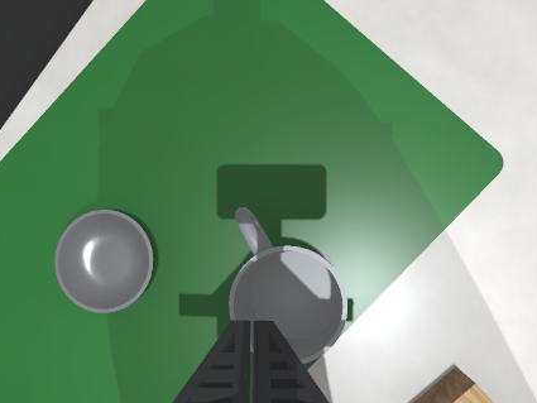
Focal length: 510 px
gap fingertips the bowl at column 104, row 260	0.286 meters
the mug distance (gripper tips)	0.239 meters
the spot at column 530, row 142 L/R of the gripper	Right
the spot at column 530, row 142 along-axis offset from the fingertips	0.245 meters
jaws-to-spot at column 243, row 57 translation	0.009 meters left, then 0.033 meters up, then 0.306 meters forward
